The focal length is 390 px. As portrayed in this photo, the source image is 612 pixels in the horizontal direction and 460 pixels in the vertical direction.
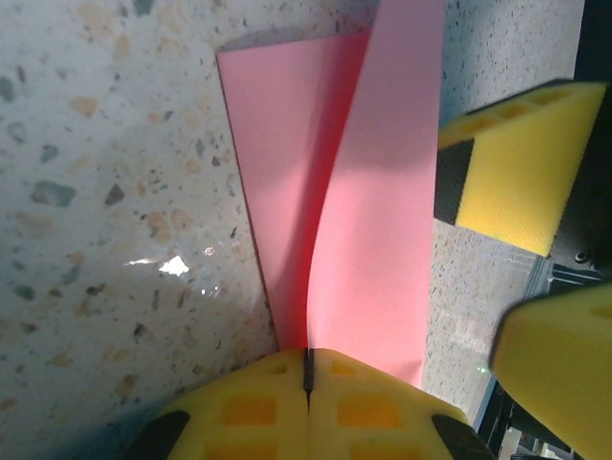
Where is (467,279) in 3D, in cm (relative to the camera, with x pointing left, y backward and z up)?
(-9.2, -22.0, -2.8)

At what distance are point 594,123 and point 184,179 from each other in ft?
0.39

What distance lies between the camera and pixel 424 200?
0.11 meters

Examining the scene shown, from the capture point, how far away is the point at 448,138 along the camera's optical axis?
12.3cm

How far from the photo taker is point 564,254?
13.5cm

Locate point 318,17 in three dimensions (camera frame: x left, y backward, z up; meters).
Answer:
(-0.003, -0.080, 0.045)

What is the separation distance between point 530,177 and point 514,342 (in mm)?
83

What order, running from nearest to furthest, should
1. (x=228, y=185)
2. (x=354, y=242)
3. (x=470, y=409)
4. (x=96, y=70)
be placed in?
1. (x=96, y=70)
2. (x=228, y=185)
3. (x=354, y=242)
4. (x=470, y=409)

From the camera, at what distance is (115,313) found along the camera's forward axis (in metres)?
0.06

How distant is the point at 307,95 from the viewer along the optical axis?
7.6cm

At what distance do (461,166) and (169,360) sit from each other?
99 mm

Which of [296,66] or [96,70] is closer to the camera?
[96,70]

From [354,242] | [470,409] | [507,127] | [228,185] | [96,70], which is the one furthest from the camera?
[470,409]

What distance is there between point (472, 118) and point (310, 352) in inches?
3.72

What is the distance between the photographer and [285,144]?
0.07 meters

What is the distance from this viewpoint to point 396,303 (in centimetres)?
11.1

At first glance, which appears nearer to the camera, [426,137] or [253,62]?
[253,62]

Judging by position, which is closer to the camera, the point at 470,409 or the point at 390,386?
the point at 390,386

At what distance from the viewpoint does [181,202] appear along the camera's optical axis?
0.06 m

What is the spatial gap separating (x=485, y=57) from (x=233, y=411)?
6.96 inches

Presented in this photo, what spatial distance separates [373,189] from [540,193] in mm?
66

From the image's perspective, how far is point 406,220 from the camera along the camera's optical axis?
104 mm

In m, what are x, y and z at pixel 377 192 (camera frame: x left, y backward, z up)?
(-0.018, -0.095, 0.009)
